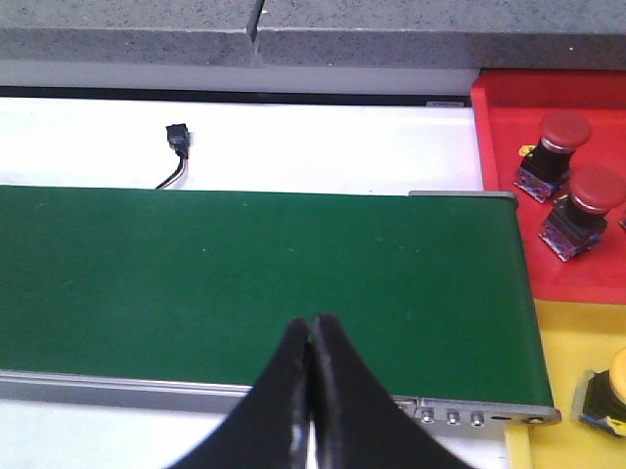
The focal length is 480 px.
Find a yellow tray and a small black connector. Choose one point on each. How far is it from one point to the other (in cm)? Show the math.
Yellow tray: at (583, 334), depth ~ 36.0 cm
Small black connector: at (179, 141), depth ~ 48.8 cm
Offset in the image plane ~ 37.3 cm
Depth offset = 48.8 - 36.0 = 12.8 cm
Straight-line distance = sqrt(offset in the image plane**2 + depth offset**2) = sqrt(37.3**2 + 12.8**2) = 39.4 cm
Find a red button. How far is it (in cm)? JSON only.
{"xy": [565, 129], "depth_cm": 37.5}
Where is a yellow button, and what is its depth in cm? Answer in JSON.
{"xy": [618, 363], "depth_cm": 27.6}
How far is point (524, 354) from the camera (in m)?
0.291
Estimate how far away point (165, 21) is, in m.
0.461
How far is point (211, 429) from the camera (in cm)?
34.3
